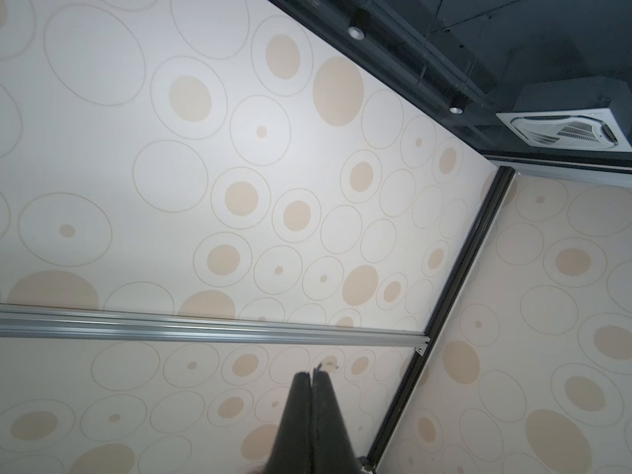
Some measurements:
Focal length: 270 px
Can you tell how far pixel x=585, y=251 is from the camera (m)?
0.585 m

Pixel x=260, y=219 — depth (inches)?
19.4 in

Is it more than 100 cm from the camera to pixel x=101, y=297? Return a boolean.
False

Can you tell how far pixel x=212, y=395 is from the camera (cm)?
57.8 cm

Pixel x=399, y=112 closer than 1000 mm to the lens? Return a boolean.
True

